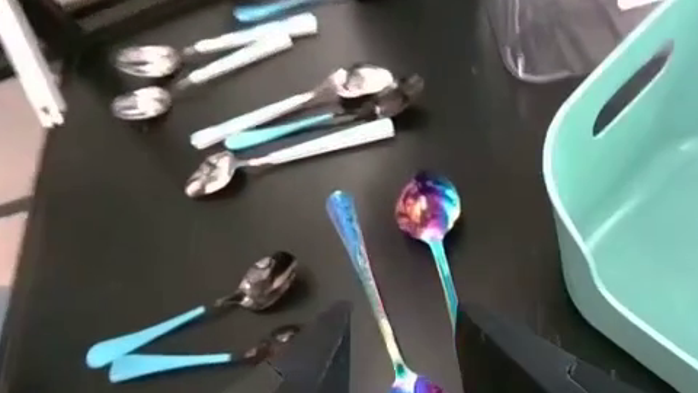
**Question:** Which direction along each gripper axis, and how far, to get the fingertips on the teal handle @ (108, 350), in mm?
**Answer:** 201 millimeters to the left, 138 millimeters down and 196 millimeters forward

**Question:** How far must I translate sideways so my jaws align with the teal bin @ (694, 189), in mm?
**Answer:** 185 millimeters to the right

**Question:** Tell me the along-axis distance from the gripper's tips to the teal bin. (Unit: mm)
**Answer:** ~179 millimeters

